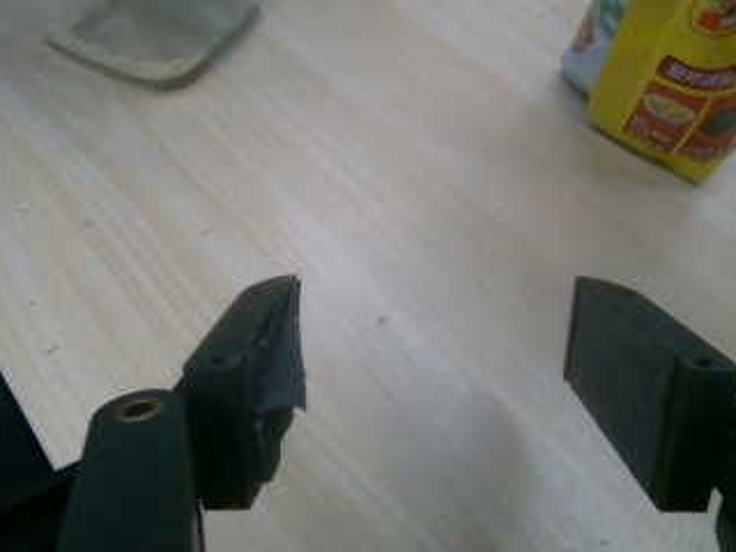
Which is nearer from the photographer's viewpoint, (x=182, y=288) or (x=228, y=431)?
(x=228, y=431)

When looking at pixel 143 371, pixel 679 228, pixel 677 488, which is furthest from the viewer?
pixel 679 228

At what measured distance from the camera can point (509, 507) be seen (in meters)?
0.118

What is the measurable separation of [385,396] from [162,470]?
8.2 cm

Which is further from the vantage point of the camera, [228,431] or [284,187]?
[284,187]

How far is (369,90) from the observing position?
0.191 m

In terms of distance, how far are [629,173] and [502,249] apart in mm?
58

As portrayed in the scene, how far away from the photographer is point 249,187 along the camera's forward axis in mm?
168

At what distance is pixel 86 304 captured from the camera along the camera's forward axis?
147 millimetres

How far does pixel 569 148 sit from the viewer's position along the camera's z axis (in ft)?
0.577

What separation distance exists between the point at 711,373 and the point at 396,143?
0.136 m

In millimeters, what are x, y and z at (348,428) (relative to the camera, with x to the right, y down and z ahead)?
(-5, 39, 128)

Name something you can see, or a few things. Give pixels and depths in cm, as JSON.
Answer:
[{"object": "yellow chicken-print pouch", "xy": [707, 79], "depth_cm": 13.5}]

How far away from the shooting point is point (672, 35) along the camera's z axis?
0.130 m

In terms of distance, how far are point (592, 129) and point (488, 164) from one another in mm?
45

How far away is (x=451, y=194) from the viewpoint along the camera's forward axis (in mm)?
166

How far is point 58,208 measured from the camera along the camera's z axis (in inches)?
6.46

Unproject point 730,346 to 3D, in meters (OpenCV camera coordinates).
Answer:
(0.104, 0.020, 0.138)
